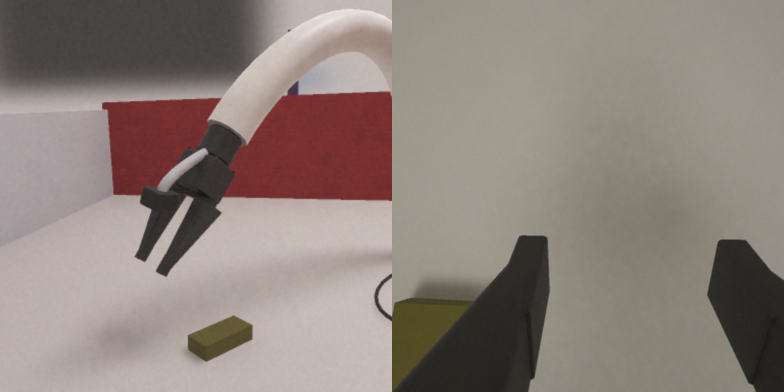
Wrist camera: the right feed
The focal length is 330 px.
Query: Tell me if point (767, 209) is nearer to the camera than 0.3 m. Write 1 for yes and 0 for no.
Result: 1
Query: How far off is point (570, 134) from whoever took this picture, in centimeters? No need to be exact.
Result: 21 cm
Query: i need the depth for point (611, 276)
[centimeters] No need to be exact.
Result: 20 cm
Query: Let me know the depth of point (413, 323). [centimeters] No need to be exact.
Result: 15 cm
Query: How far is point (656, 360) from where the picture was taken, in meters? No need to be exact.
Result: 0.19 m
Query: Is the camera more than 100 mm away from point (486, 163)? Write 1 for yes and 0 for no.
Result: 1
